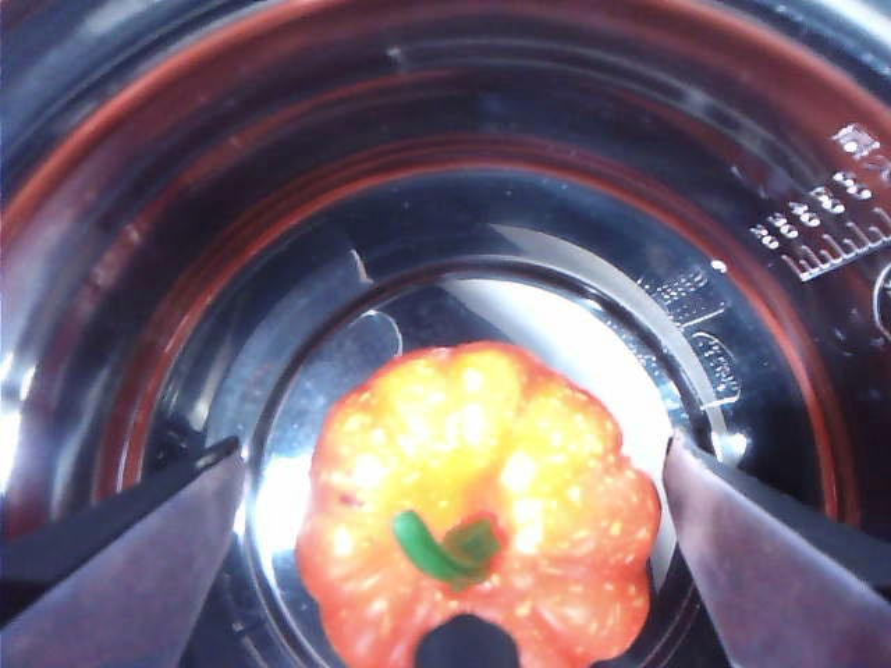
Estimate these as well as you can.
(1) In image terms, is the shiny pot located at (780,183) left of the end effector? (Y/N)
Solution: N
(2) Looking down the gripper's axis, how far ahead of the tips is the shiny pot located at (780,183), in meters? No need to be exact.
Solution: 0.02 meters
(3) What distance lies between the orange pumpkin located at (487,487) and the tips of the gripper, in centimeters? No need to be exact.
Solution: 2 centimeters
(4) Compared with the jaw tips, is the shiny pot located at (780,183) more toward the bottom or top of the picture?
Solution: top
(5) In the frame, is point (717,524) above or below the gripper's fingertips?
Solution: below
